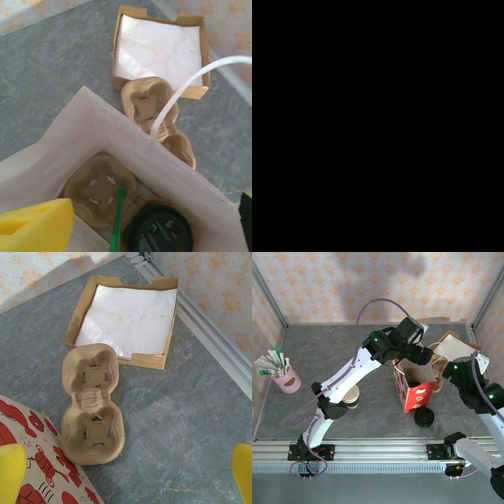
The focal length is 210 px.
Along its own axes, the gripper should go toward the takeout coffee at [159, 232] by 1 centimeter right and 16 centimeters down.
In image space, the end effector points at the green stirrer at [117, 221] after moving down.
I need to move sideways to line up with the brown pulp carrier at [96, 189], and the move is 11 centimeters left.
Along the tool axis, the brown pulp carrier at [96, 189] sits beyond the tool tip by 22 centimeters.
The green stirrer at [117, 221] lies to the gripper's left.
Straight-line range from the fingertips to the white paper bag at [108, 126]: 13 centimeters.
